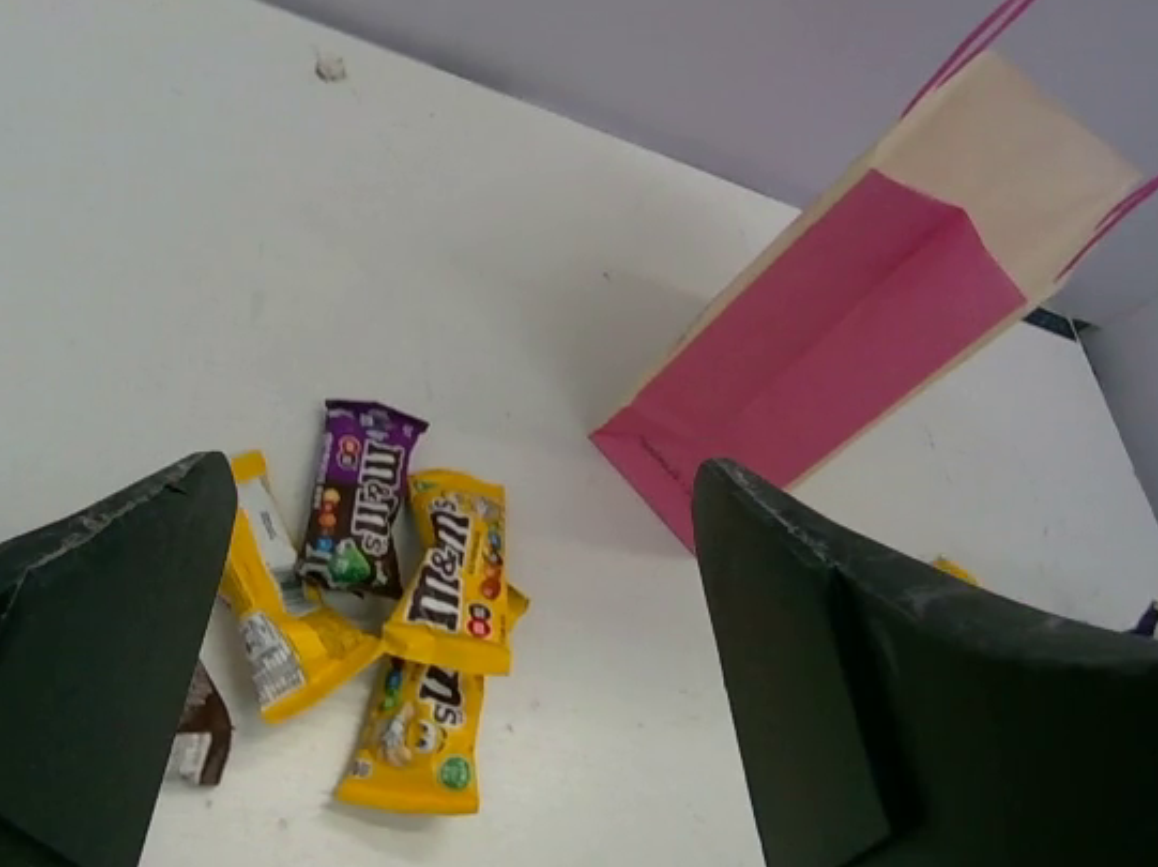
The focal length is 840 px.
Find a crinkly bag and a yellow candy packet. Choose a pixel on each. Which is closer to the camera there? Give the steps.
Crinkly bag: pixel (369, 437), depth ≈ 48.1 cm
Yellow candy packet: pixel (446, 624), depth ≈ 40.8 cm
Depths: 40.8 < 48.1
Answer: yellow candy packet
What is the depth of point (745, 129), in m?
0.749
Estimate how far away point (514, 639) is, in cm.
47.2
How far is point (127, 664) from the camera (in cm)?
10.8
